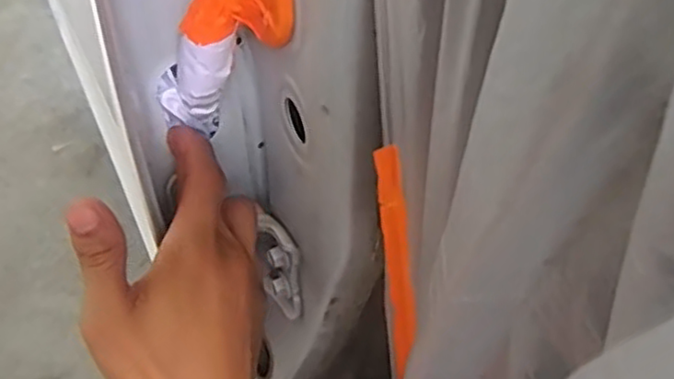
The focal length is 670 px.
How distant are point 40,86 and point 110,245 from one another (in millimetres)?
1381

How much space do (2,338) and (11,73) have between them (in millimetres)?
827

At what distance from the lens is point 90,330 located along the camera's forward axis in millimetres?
299

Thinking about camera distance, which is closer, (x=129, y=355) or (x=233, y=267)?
(x=129, y=355)

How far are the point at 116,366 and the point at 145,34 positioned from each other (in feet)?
0.55

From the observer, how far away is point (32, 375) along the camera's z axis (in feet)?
3.06

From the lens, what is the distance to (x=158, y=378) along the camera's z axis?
0.31 m

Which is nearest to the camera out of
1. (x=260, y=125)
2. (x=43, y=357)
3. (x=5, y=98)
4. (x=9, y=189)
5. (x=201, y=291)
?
(x=201, y=291)

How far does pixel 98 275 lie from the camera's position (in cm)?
29.8

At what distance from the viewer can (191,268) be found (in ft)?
1.05

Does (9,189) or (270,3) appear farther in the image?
(9,189)

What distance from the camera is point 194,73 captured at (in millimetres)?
334

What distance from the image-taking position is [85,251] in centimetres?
29.5

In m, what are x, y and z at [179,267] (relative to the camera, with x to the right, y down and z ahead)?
(-0.077, 0.037, 0.319)

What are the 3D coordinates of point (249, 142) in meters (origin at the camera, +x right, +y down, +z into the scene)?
(-0.057, -0.030, 0.421)

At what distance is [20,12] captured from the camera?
1.79 meters

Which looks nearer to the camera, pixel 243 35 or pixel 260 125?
pixel 243 35

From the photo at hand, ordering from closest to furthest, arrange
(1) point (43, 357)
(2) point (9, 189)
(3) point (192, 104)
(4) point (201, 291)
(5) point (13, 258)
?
(4) point (201, 291) → (3) point (192, 104) → (1) point (43, 357) → (5) point (13, 258) → (2) point (9, 189)

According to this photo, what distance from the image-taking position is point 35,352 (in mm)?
961

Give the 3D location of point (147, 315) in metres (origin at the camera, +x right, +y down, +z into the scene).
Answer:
(-0.088, 0.058, 0.304)

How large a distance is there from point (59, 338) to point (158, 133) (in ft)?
2.31

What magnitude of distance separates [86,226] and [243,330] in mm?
94

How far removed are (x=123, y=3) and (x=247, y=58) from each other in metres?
0.08
